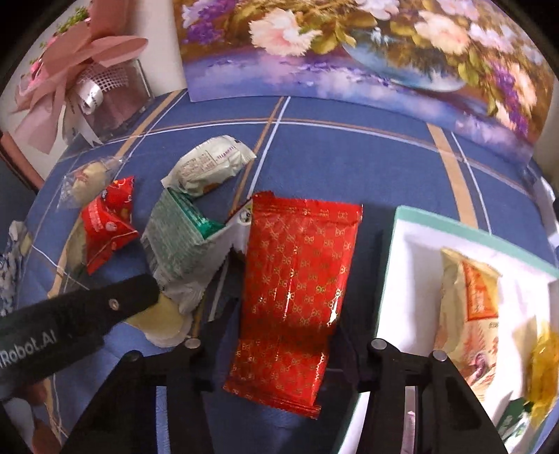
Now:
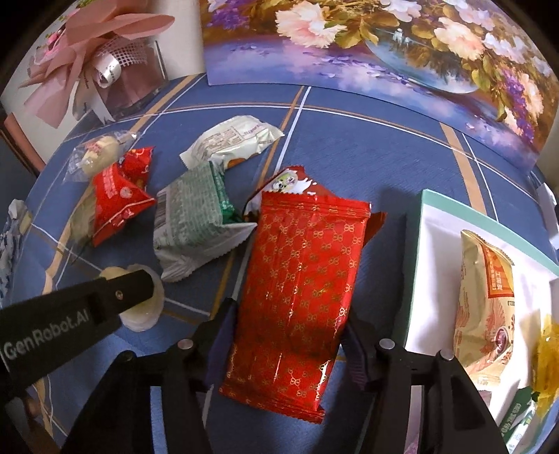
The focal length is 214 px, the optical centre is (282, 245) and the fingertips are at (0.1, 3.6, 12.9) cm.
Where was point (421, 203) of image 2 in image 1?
[394, 223]
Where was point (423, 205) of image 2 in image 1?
[397, 224]
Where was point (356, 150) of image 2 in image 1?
[333, 164]
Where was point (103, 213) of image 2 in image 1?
[93, 244]
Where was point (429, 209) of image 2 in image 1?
[407, 224]
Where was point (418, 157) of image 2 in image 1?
[400, 164]
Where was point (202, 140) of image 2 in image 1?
[179, 166]
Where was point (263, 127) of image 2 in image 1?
[236, 149]
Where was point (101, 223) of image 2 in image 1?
[92, 254]
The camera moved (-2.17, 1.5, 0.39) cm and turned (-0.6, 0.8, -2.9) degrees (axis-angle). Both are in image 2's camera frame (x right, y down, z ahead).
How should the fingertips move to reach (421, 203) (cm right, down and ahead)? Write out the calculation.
Match in image 1: (394, 223)
Lens distortion: too large to triangulate
Estimated depth ≈ 11.2 cm
Right of the camera ≈ 8.7 cm
Down from the camera ≈ -2.6 cm
From the fingertips = (right, down, depth) - fingertips = (8.7, -2.6, 11.2) - (0.1, 3.6, 12.9) = (8.6, -6.2, -1.7) cm
Between the fingers? no
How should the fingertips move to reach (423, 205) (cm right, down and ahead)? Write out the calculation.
Match in image 1: (397, 224)
Lens distortion: too large to triangulate
Estimated depth ≈ 12.6 cm
Right of the camera ≈ 10.0 cm
Down from the camera ≈ -2.9 cm
From the fingertips = (right, down, depth) - fingertips = (10.0, -2.9, 12.6) - (0.1, 3.6, 12.9) = (9.9, -6.5, -0.3) cm
Between the fingers? no
